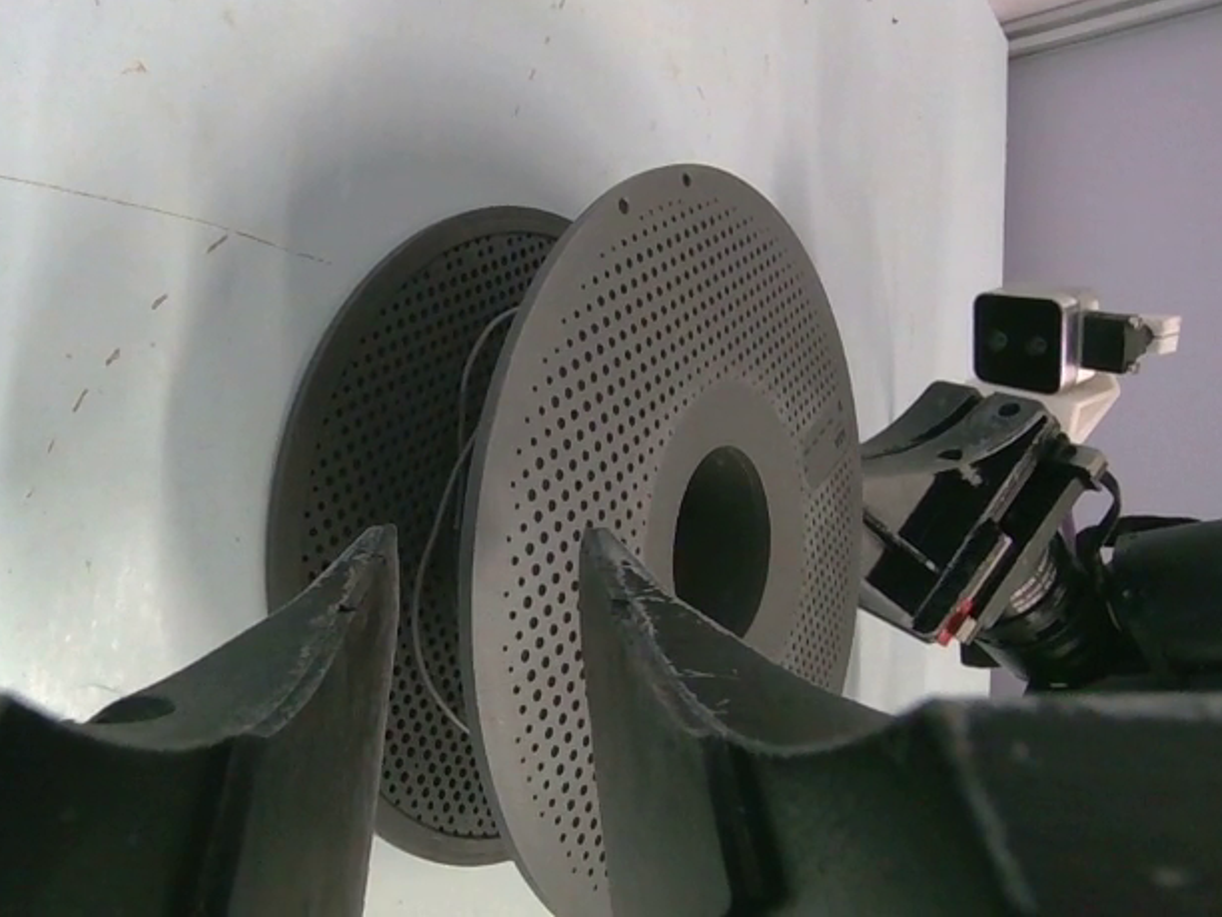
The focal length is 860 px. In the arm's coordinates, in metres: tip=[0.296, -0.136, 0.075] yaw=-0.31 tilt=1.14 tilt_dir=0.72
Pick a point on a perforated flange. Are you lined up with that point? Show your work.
Perforated flange: at (671, 386)
Going straight down, the gripper lands at: (267, 528)
Gap right in the image ≈ 0.071 m
Gap up in the image ≈ 0.032 m
Image right, in the arm's axes = (cos(yaw), sin(yaw)) = (cos(-0.31), sin(-0.31)) = (0.952, -0.305)
Image up, in the arm's axes = (-sin(yaw), cos(yaw)) = (0.305, 0.952)
Move = gap right × image right + gap up × image up = 0.071 × (0.952, -0.305) + 0.032 × (0.305, 0.952) = (0.077, 0.009) m
New position = tip + move = (0.296, -0.136) + (0.077, 0.009) = (0.373, -0.127) m
Distance to move = √(0.077² + 0.009²) = 0.078 m
Lined up (within 0.02 m)? 0.078 ≥ 0.02, so no
